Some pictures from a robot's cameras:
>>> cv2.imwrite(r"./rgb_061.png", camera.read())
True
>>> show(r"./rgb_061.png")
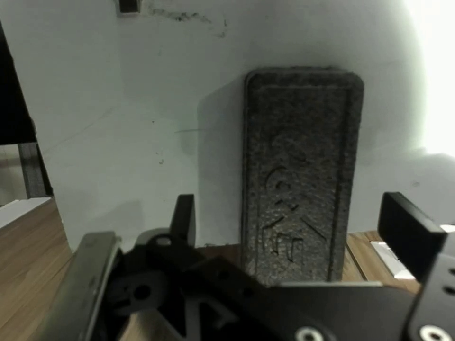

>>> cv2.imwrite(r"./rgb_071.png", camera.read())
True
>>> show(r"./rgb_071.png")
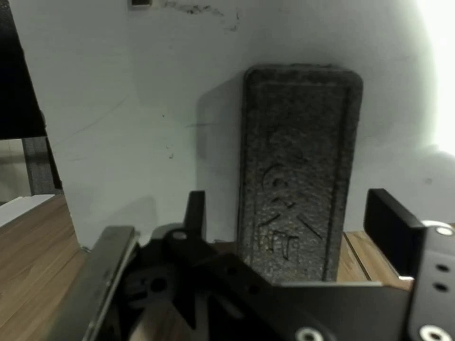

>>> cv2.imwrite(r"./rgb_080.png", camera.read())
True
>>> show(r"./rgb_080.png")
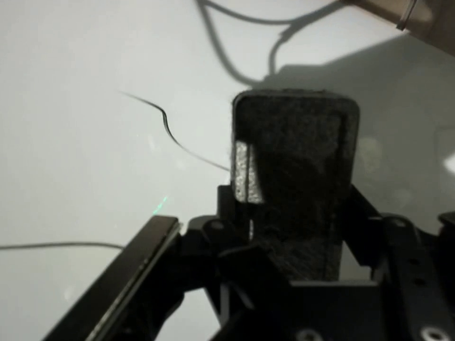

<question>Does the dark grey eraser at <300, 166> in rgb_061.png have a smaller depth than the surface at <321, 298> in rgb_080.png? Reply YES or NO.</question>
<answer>NO.</answer>
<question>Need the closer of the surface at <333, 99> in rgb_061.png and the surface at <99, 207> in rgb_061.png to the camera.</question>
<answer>The surface at <333, 99> in rgb_061.png.</answer>
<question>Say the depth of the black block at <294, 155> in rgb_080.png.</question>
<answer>16.0 cm.</answer>
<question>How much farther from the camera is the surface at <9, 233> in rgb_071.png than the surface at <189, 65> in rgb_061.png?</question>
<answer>71.7 cm.</answer>
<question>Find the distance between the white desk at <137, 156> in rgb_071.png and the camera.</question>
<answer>19.5 cm.</answer>
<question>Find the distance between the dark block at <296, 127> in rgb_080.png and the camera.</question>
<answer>16.3 cm.</answer>
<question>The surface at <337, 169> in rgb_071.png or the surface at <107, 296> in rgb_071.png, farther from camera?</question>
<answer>The surface at <337, 169> in rgb_071.png.</answer>
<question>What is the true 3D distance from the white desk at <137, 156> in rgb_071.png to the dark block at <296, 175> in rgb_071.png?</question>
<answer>8.8 cm.</answer>
